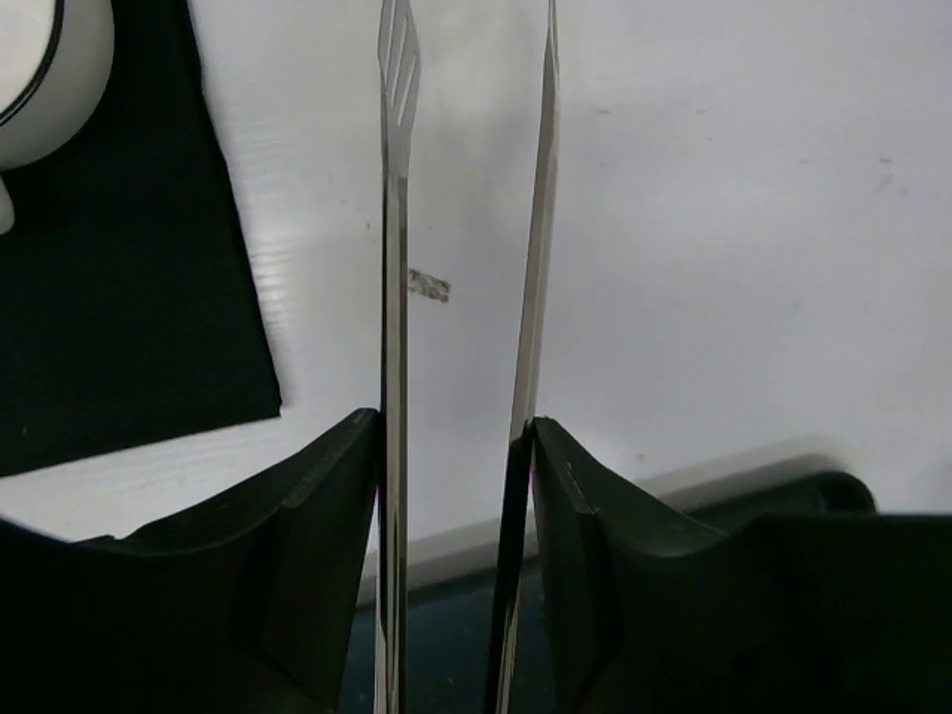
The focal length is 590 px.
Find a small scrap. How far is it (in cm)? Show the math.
Location: (429, 286)
Edges: (408, 279), (449, 292)
Size in the image = √((449 - 408)² + (292 - 279)²) = 43 px
Real size ≈ 1.9 cm
Distance = focal length × real size / size in the image = 590 × 1.9 / 43 = 26.1 cm
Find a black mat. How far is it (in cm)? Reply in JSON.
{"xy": [119, 298], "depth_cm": 22.0}
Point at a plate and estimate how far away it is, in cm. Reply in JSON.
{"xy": [45, 75], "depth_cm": 16.9}
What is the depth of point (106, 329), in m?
0.22
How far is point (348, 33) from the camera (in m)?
0.23
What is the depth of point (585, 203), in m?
0.27
